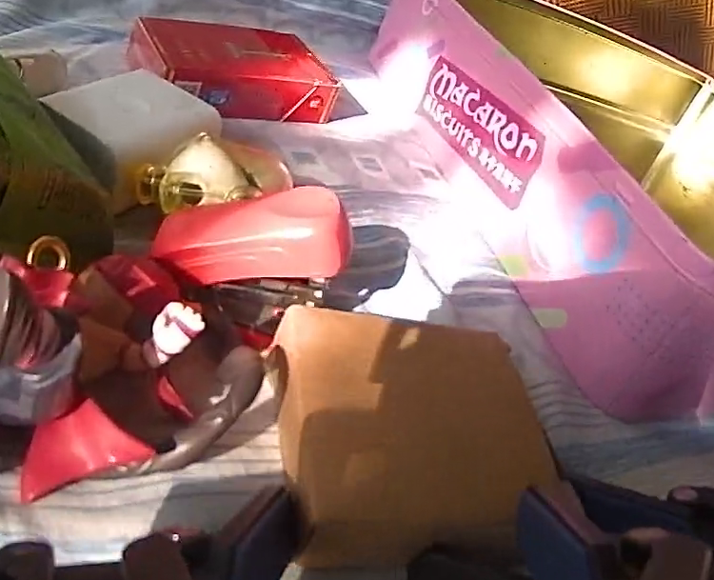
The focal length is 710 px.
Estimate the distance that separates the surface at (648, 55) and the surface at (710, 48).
roughly 11.7 centimeters
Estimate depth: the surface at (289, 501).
roughly 14.7 centimeters
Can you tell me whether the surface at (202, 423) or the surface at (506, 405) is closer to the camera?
the surface at (202, 423)
